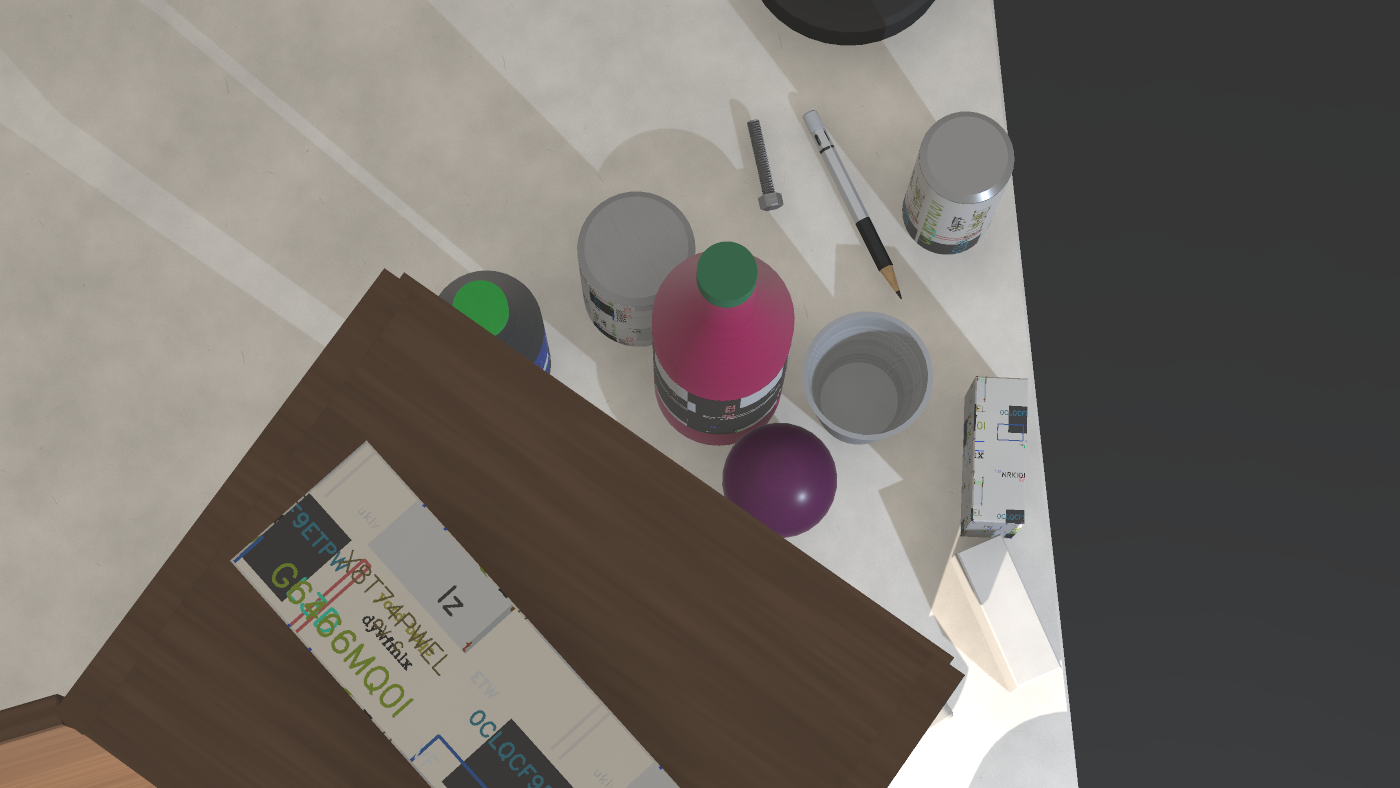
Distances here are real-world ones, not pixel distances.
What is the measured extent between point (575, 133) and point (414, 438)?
556 millimetres

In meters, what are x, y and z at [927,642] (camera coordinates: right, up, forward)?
(0.095, -0.104, 1.236)

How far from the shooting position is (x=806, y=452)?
168.0cm

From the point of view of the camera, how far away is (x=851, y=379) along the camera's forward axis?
1746mm

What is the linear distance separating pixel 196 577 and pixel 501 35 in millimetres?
629

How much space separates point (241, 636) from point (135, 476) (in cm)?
52.4

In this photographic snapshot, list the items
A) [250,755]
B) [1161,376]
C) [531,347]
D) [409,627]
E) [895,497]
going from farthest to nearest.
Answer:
[1161,376]
[895,497]
[531,347]
[250,755]
[409,627]

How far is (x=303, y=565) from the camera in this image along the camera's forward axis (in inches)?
40.05

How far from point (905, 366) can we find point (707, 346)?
21.4 centimetres

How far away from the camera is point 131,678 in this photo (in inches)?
48.44

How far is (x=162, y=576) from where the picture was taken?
4.061ft

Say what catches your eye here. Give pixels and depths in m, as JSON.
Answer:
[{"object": "cup", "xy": [867, 377], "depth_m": 1.746}, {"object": "can", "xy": [630, 261], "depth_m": 1.636}]

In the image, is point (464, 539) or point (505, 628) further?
point (464, 539)

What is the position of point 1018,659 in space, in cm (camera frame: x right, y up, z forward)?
(18.2, -15.1, 168.1)

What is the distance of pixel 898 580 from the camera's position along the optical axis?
172.8cm

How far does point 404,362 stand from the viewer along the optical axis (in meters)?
1.255

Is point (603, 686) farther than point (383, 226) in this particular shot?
No

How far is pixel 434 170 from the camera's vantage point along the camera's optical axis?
177.0 cm
